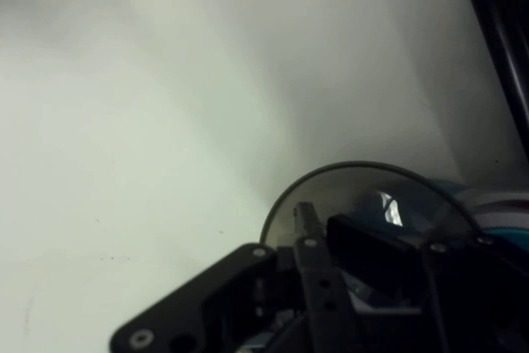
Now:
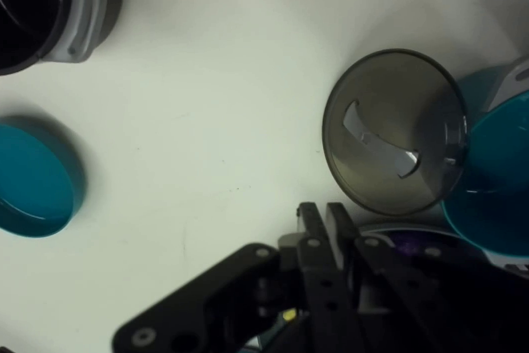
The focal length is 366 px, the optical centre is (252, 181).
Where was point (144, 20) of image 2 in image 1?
[14, 19]
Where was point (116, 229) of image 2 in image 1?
out of view
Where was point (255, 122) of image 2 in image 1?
[147, 182]
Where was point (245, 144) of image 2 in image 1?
[129, 205]
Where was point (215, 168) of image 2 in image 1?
[84, 227]
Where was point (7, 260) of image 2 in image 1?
out of view
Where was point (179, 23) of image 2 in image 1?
[63, 35]
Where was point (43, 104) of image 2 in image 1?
out of view
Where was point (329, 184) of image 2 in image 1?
hidden
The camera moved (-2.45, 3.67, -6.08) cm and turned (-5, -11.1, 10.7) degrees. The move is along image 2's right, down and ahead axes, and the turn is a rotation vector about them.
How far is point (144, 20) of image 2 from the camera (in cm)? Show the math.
In image 1: (14, 19)
Lens distortion: small
Without the rotation = (14, 19) rotated by (5, 11.1, -10.7) degrees = (72, 37)
Parallax in x = 72 − 144 = -72 px
Pixels from centre = 72 − 252 = -180 px
Depth = (focal length × move right − pixels from centre × move ahead) ÷ parallax = (366 × (-2.45) − (-180) × (-6.08)) ÷ (-72) = (-896.7 − 1094.4) ÷ (-72) = -1991.1 ÷ (-72) = 27.7 cm
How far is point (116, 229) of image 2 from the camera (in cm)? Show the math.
In image 1: out of view, so can't triangulate
Depth ≈ 37.9 cm
